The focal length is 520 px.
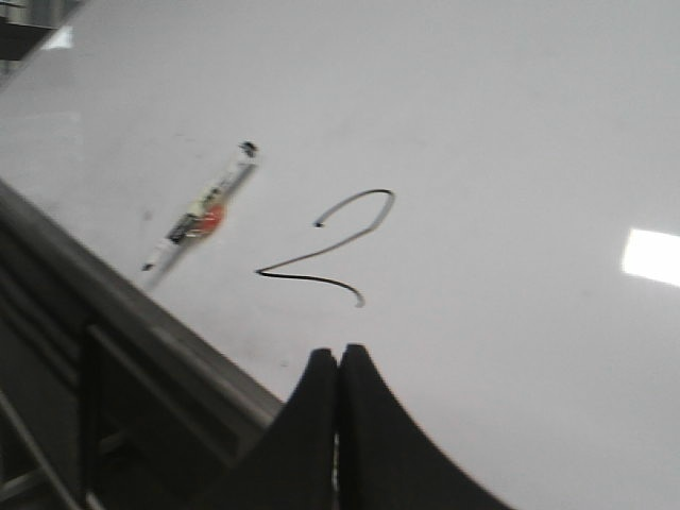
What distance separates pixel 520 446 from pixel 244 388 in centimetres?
17.8

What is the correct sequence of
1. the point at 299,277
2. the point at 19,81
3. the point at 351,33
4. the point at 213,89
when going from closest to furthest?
the point at 299,277
the point at 351,33
the point at 213,89
the point at 19,81

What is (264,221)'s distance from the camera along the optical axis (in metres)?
0.430

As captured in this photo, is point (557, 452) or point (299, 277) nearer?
point (557, 452)

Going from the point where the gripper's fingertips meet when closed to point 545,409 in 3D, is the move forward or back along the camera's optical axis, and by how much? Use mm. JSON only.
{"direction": "forward", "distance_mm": 158}

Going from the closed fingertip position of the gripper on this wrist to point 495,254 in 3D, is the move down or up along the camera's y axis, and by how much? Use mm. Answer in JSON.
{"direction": "up", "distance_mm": 25}

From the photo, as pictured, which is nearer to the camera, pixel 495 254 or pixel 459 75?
pixel 495 254

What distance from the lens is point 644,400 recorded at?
259mm

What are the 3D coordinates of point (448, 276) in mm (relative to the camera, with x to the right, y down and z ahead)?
(68, 21, 335)

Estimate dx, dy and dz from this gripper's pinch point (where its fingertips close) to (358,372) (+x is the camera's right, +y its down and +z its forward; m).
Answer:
(0.002, -0.008, -0.020)

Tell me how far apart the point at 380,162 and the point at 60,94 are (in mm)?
530

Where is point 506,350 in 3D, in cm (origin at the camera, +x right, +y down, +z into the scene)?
(9.3, 6.1, 29.8)

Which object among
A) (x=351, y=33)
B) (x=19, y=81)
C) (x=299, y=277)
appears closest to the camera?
(x=299, y=277)

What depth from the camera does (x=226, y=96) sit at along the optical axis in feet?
1.781

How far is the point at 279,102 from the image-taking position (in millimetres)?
500

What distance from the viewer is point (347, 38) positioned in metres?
0.503

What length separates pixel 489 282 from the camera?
322 millimetres

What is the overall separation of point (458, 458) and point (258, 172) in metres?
0.290

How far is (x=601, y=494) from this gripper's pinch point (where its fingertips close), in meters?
0.198

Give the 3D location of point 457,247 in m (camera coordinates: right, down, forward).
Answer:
(0.075, 0.002, 0.344)

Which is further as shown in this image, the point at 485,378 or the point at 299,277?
the point at 299,277

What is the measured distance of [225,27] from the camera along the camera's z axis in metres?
0.612

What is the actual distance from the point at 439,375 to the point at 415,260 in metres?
0.080

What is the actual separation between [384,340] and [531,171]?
0.490 ft

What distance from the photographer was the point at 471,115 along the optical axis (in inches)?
15.49

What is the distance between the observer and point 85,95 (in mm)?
678

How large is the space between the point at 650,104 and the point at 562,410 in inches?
8.04
